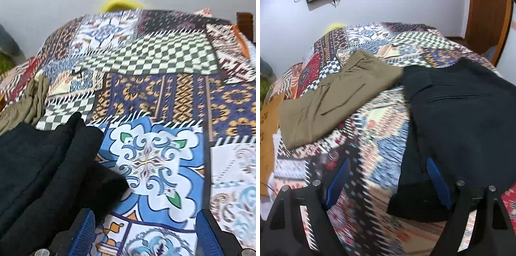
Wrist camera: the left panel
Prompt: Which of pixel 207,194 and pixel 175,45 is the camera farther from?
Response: Pixel 175,45.

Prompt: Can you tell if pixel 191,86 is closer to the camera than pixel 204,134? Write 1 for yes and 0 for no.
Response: 0

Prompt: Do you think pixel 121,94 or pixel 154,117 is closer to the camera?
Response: Pixel 154,117.

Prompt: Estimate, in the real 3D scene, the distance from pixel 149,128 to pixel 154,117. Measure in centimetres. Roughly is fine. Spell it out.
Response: Three centimetres.

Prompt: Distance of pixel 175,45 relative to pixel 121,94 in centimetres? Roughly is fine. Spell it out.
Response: Nineteen centimetres.

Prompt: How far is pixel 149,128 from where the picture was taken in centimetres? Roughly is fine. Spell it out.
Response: Twenty-five centimetres.

